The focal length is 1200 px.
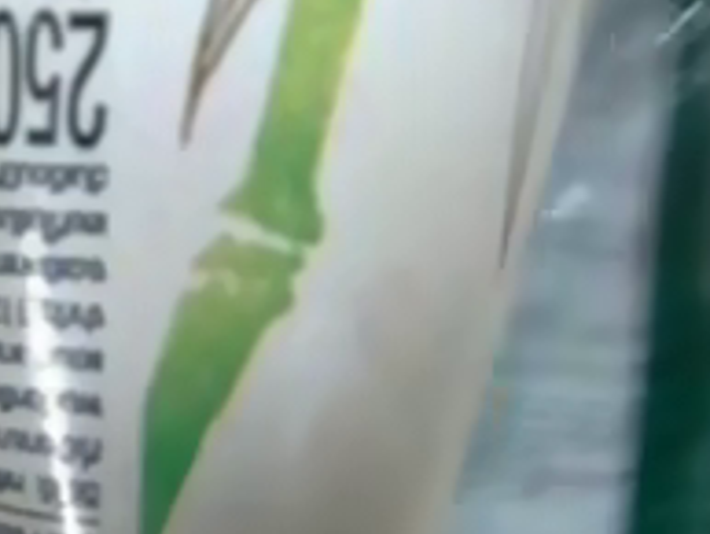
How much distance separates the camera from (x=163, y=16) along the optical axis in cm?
5.1

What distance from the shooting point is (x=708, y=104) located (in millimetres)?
250

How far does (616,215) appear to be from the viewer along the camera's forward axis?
0.803 ft

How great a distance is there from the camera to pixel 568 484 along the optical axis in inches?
9.40

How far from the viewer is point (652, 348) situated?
24.4cm
